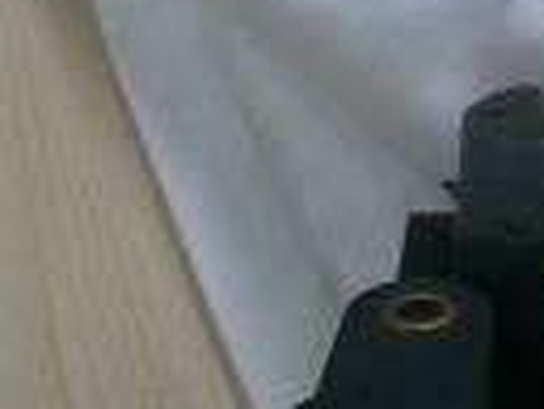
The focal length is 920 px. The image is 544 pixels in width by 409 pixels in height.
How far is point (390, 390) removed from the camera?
0.209 ft

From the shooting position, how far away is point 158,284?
164 mm

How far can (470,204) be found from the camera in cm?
8.0

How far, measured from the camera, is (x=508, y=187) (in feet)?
0.268

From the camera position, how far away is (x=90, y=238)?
0.170 meters

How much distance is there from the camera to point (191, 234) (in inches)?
6.76
